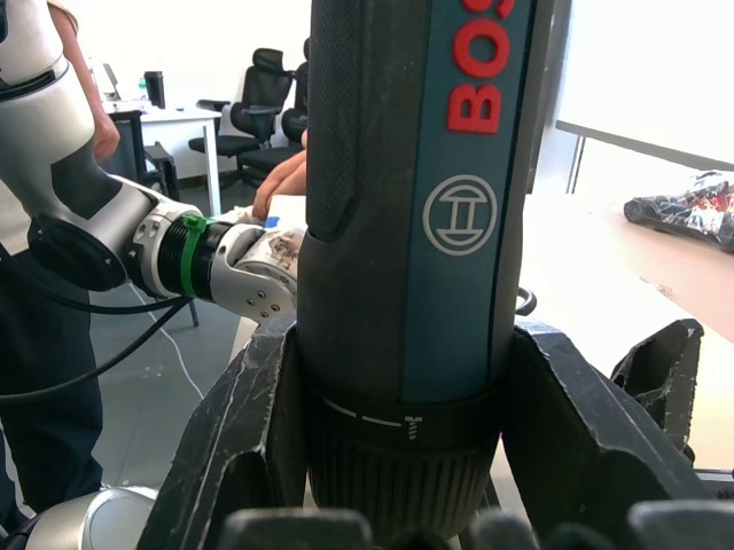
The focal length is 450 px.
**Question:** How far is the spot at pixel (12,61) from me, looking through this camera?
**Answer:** 21.6cm.

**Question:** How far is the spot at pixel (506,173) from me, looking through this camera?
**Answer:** 6.4cm.

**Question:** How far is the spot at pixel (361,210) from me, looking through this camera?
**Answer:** 6.4cm.

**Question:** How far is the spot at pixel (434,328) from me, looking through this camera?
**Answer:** 6.7cm.

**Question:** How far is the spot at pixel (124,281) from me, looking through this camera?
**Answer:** 29.4cm.

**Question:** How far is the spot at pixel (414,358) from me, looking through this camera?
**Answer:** 6.8cm.

